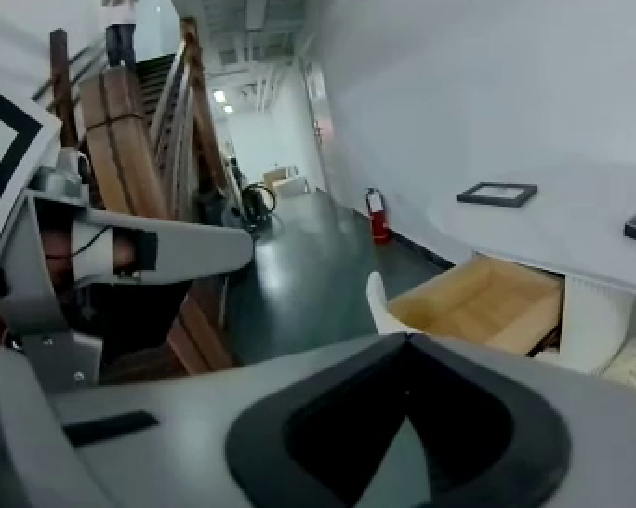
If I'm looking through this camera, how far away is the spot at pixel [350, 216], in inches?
around 128 inches

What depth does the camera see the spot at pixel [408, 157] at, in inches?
around 63 inches

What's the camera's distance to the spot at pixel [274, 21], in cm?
around 280 centimeters

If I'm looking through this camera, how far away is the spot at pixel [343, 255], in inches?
around 93 inches

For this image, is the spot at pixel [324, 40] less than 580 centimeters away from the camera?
yes

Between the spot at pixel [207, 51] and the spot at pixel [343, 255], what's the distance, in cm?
around 335 centimeters

